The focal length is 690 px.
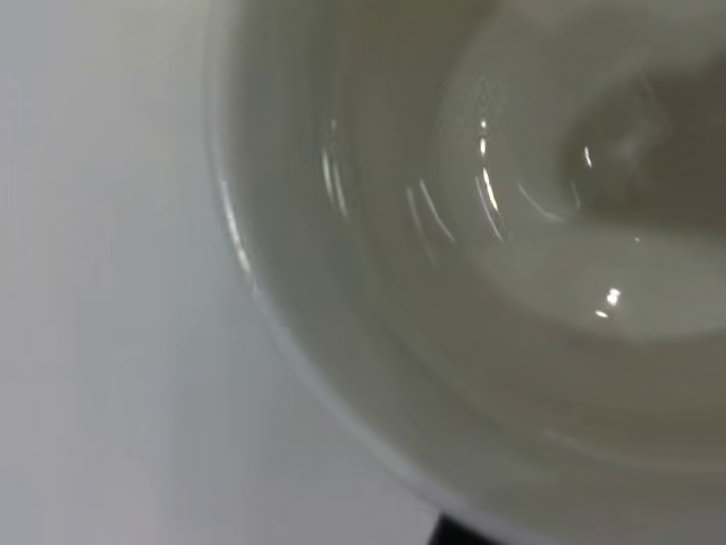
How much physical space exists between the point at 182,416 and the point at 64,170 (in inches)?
3.48

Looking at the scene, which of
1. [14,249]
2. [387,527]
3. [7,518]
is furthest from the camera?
[7,518]

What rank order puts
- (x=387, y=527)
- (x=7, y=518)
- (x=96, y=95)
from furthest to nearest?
1. (x=7, y=518)
2. (x=96, y=95)
3. (x=387, y=527)

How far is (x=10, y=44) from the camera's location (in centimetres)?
23.3

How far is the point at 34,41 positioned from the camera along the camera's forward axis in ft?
0.738

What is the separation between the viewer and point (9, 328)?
25.4cm

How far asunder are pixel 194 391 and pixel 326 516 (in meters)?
0.057

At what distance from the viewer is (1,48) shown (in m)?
0.235

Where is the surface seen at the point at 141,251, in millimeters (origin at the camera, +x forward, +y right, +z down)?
(219, -72, -9)

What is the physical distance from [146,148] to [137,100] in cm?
1.4

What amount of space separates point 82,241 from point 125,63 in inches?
2.34

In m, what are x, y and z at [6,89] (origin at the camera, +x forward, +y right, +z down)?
(0.236, -0.123, -0.065)

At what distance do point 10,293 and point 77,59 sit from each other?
0.088 m

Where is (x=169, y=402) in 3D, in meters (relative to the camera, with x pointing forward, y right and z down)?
(0.224, -0.064, 0.039)

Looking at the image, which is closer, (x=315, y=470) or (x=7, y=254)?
(x=315, y=470)

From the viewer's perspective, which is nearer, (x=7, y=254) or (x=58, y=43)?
(x=58, y=43)

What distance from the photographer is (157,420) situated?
8.96 inches

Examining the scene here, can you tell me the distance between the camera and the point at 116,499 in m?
0.241

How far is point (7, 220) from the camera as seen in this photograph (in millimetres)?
246

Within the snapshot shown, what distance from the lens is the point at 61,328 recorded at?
240 mm

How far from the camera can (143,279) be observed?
0.220m

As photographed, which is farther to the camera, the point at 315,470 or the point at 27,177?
the point at 27,177

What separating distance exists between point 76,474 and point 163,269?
88 mm
